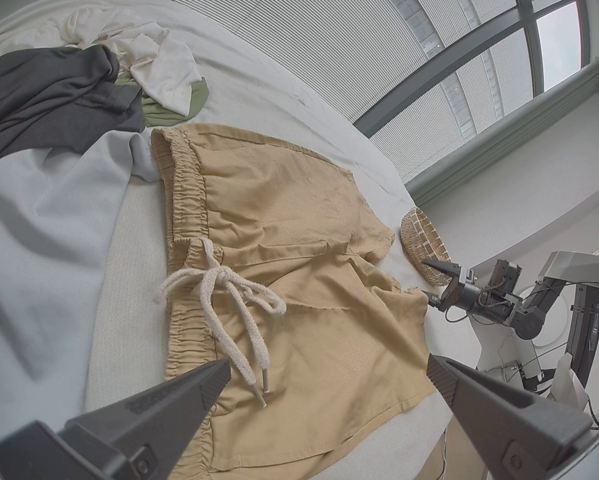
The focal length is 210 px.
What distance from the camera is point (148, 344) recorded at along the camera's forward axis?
12.0 cm

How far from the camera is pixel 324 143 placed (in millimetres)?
558

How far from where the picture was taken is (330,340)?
0.23m

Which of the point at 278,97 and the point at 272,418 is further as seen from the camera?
the point at 278,97

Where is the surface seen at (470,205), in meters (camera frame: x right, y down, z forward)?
(1.588, -0.351, 1.604)

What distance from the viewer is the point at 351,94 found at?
1.19 metres

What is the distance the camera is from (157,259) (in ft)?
0.51

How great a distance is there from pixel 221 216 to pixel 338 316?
0.18 metres

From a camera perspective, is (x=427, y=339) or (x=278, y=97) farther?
(x=278, y=97)

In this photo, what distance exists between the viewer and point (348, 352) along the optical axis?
0.23 metres

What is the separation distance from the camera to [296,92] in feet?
2.36

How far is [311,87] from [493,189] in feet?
5.87

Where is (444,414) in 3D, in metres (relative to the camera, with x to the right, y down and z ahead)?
(0.288, 0.355, 0.286)

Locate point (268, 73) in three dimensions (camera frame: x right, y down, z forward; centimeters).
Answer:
(-11.6, -56.0, 61.3)

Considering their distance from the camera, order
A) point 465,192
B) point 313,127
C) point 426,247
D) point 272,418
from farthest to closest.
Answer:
point 465,192 → point 313,127 → point 426,247 → point 272,418

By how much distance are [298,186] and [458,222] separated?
2.00 metres

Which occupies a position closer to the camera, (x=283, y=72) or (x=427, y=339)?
(x=427, y=339)

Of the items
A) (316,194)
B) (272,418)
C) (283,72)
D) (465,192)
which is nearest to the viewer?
(272,418)

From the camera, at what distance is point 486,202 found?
149.9cm

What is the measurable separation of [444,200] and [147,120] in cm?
226.1

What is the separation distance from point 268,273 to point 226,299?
0.06 meters

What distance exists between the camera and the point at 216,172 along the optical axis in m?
0.20

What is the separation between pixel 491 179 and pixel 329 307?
222.7cm
